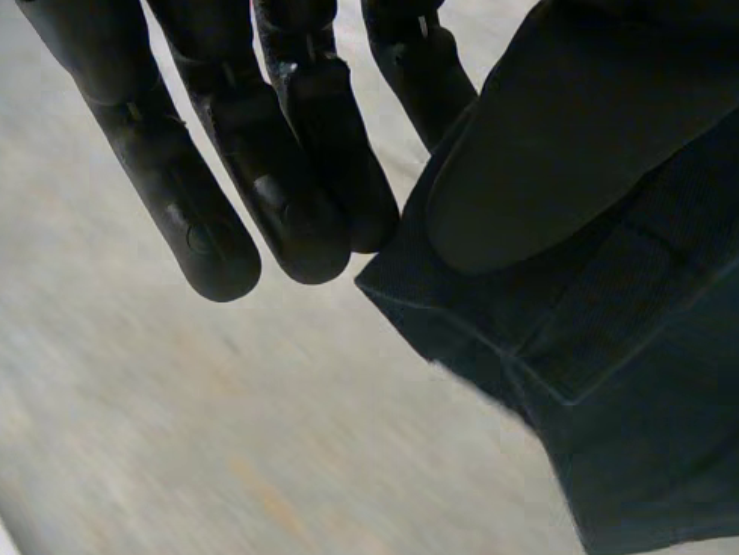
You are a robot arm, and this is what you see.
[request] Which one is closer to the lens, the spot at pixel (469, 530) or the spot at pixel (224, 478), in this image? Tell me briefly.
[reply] The spot at pixel (469, 530) is in front.
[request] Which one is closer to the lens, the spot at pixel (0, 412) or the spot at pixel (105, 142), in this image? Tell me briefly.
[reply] The spot at pixel (0, 412) is in front.
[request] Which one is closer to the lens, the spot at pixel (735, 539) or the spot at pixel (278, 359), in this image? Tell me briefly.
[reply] The spot at pixel (735, 539) is in front.
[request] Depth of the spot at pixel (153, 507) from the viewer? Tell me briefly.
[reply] About 583 millimetres.
